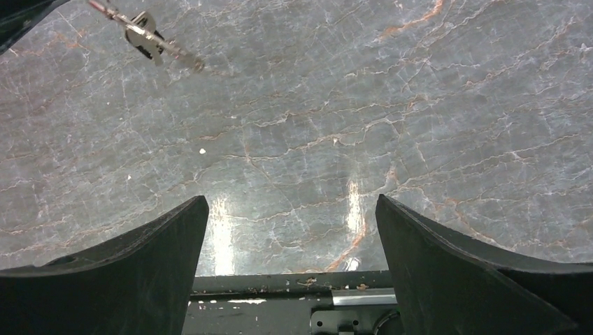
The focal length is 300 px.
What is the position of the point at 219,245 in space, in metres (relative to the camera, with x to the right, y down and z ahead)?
(-0.090, 0.092, 0.356)

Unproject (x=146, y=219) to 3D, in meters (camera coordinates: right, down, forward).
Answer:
(-0.181, 0.062, 0.364)

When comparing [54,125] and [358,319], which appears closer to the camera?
[358,319]

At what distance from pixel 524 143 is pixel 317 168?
0.23m

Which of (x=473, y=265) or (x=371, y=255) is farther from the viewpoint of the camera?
(x=371, y=255)

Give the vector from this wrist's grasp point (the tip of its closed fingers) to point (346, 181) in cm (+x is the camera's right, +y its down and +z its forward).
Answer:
(6.1, -0.2, 19.6)

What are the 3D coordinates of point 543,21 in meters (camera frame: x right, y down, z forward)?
(0.274, -0.162, 0.331)

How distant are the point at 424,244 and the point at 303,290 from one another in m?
0.29

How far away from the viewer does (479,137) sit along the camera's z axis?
33.4 centimetres

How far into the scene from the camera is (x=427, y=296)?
9.3cm

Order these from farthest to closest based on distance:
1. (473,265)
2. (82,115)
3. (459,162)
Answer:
(82,115), (459,162), (473,265)

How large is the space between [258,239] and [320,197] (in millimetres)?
88

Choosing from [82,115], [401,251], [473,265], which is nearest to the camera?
[473,265]

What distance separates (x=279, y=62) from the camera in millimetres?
354

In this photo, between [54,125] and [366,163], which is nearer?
[366,163]

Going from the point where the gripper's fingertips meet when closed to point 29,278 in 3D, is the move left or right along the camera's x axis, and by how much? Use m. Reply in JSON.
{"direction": "left", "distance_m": 0.043}

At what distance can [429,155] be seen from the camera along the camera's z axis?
338mm

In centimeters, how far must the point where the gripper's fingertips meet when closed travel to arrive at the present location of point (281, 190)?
20.3

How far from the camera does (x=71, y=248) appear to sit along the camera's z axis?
0.37 m

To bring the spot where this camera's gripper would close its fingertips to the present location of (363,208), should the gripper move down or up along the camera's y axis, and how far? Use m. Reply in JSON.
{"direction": "down", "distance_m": 0.028}

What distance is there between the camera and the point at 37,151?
14.87 inches

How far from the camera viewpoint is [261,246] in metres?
0.35

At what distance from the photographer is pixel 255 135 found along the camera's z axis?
35.5 centimetres

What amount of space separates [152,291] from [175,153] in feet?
0.97

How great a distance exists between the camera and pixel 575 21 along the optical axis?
1.077 feet

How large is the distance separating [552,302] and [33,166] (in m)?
0.50

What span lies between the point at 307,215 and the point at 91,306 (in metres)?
0.29
